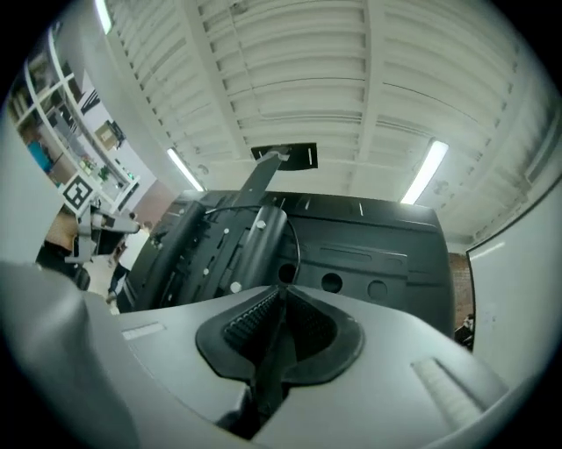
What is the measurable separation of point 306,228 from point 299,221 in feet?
0.093

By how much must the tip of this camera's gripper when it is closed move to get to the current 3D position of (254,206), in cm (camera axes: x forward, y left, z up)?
(17.5, 5.3, 8.7)

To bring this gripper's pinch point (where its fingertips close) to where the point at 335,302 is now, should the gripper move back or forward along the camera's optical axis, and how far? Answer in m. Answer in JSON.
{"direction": "back", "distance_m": 0.032}

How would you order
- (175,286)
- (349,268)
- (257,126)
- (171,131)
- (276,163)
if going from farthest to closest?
(171,131) → (257,126) → (276,163) → (175,286) → (349,268)

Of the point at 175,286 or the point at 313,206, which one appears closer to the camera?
the point at 175,286

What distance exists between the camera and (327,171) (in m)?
1.652

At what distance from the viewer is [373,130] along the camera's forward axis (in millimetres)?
888

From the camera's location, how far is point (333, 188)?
1.862 metres

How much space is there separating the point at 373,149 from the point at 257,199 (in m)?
1.577

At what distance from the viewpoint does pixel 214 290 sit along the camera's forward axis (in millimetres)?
194

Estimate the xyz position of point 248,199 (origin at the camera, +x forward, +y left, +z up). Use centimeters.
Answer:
(30.0, 7.9, 5.3)

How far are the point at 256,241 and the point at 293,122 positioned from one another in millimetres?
1548

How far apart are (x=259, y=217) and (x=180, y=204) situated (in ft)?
1.970

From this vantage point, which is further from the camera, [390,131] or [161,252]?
[390,131]

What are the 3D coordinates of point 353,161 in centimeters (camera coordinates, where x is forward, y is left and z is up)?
(124.2, -76.7, 64.8)

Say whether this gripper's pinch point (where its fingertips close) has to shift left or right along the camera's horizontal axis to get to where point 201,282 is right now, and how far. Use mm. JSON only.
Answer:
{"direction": "left", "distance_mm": 139}

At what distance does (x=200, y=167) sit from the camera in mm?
1724

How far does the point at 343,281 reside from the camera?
6.61 inches

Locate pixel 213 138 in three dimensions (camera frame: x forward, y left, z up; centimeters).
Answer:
(163.2, 100.8, 123.0)

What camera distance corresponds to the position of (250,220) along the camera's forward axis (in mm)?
263

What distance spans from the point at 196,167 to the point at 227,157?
36.90 inches

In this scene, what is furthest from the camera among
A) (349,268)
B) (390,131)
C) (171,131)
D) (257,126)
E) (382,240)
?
(171,131)

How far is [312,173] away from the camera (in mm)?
1755

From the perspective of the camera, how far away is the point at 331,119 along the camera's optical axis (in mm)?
1093

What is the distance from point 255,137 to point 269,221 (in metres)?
1.751

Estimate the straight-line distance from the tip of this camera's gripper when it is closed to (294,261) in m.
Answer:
0.099

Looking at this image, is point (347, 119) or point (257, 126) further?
point (257, 126)
